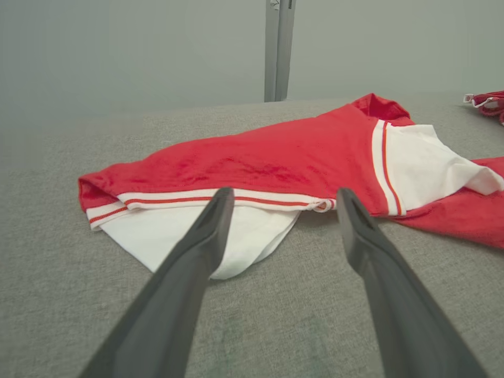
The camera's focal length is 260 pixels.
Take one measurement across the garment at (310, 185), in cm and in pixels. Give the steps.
Actual size ≈ 31.8 cm
Endpoints: (80, 203), (494, 171)
Size in pixels = sqrt((494 - 80)^2 + (203 - 171)^2) = 415 px
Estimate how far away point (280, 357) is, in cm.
13.7
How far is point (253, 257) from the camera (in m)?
0.171
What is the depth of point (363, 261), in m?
0.081
